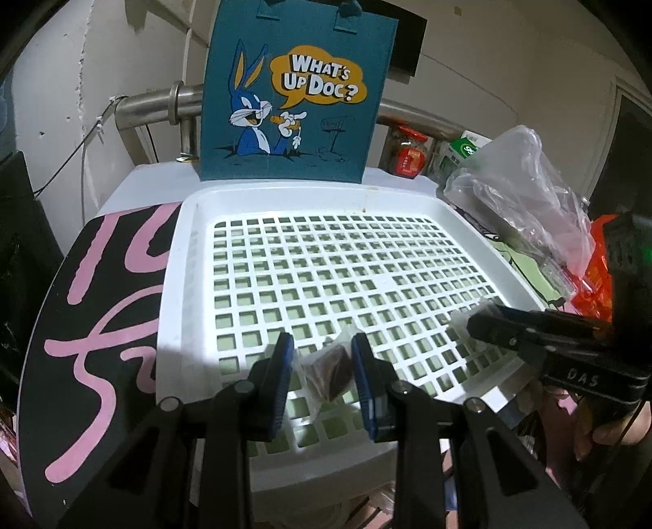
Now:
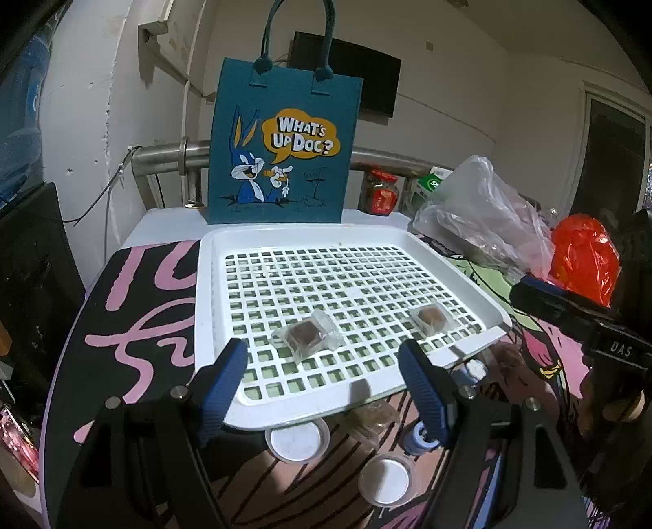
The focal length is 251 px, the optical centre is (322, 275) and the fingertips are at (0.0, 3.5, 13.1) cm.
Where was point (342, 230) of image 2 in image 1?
[366, 193]
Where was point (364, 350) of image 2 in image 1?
[401, 376]
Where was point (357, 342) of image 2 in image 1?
[391, 363]
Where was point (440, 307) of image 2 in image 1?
[489, 309]
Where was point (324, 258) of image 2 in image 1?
[345, 228]
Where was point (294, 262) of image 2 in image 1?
[305, 233]
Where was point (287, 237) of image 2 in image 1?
[296, 199]
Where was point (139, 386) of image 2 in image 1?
[100, 419]
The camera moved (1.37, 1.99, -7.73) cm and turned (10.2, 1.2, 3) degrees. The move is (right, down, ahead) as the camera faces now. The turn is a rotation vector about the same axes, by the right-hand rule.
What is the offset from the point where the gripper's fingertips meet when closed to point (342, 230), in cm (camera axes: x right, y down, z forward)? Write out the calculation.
Match in image 1: (366, 193)
Lens distortion: too large to triangulate
Estimated depth ≈ 37.2 cm
Right of the camera = (x - centre x) · depth / focal length = (342 - 322) · 37.2 / 251 = 3.0 cm
Down from the camera = (y - centre y) · depth / focal length = (230 - 275) · 37.2 / 251 = -6.7 cm
From the fingertips = (right, down, depth) - fingertips = (3.0, -6.7, 37.2) - (0.0, 3.5, 13.1) = (3.0, -10.2, 24.1) cm
Between the fingers? no
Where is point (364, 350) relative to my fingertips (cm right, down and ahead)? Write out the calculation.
Match in image 1: (401, 376)
Lens distortion: small
With the camera's turn undone = (401, 376) rotated by (-10.2, -1.2, -3) degrees = (409, 427)
Parallax in y = 427 - 350 = 77 px
Pixels from centre = 427 - 275 = 152 px
Depth = (focal length · move down - pixels from centre · move ahead) / parallax = (251 · 1.99 - 152 · (-7.73)) / 77 = (499.49 - (-1174.96)) / 77 = 1674.45 / 77 = 21.7 cm
Right of the camera ≈ 3.8 cm
Down from the camera ≈ 6.9 cm
From the fingertips = (right, down, depth) - fingertips = (3.8, 6.9, 21.7) - (0.0, 3.5, 13.1) = (3.8, 3.4, 8.6) cm
Between the fingers? no
